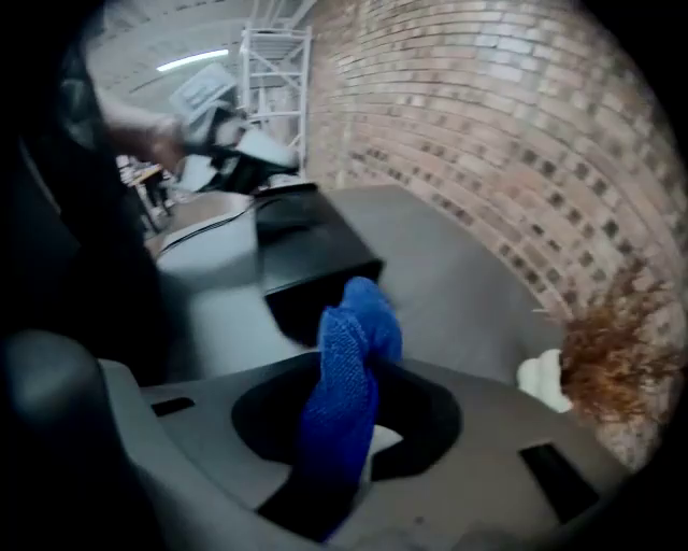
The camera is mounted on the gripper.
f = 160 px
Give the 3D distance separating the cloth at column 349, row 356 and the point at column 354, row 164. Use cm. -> Around 120.8 cm.
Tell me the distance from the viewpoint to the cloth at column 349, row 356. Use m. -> Around 0.083 m.
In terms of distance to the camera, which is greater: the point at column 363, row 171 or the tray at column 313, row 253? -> The point at column 363, row 171.
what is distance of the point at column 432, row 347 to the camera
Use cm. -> Around 20.3 cm.
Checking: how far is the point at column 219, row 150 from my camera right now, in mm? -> Around 131 mm.
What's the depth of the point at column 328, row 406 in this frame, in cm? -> Around 7.0 cm.
